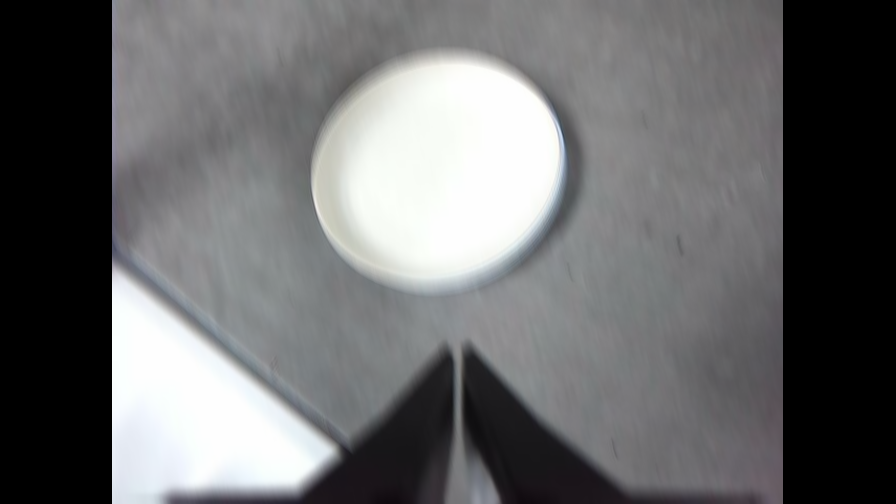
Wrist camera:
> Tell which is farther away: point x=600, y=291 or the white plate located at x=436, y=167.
The white plate located at x=436, y=167
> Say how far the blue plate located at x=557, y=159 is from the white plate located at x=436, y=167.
~104 millimeters
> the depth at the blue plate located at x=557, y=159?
~365 millimeters
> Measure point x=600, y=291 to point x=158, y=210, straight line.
~433 millimeters
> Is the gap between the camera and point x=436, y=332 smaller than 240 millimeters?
No
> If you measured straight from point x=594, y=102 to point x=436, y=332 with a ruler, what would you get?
~230 millimeters
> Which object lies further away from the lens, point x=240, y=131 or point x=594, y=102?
Point x=240, y=131
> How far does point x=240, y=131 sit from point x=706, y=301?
~453 millimeters
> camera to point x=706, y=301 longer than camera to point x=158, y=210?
No
